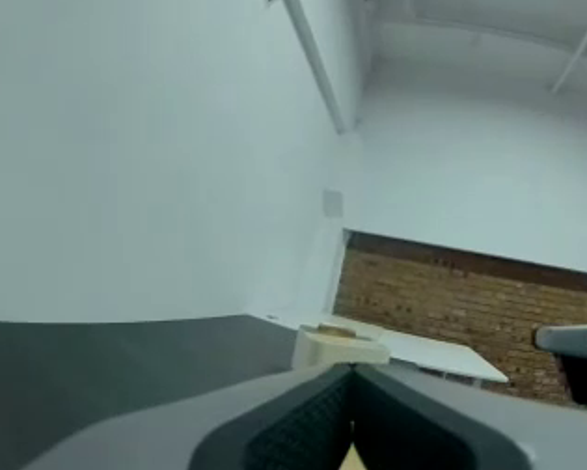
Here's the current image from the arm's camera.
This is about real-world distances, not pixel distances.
What is the distance between the spot at <509, 260> and the spot at <297, 325>, measured point to point? A rough figure will do. 1.5 m
Tell me the distance between the camera and the spot at <444, 241>. A rough figure will do. 1.7 m
Along the viewing direction, how far away is the spot at <498, 140>? A rough figure will do. 1.7 m
The spot at <498, 140> to the spot at <198, 23>, how far? A rough figure will do. 2.0 m
What is the distance between the camera and the spot at <198, 23>? A rough figure will do. 0.7 m
Along the viewing direction, how far away is the spot at <246, 235>? A rough figure will do. 1.2 m
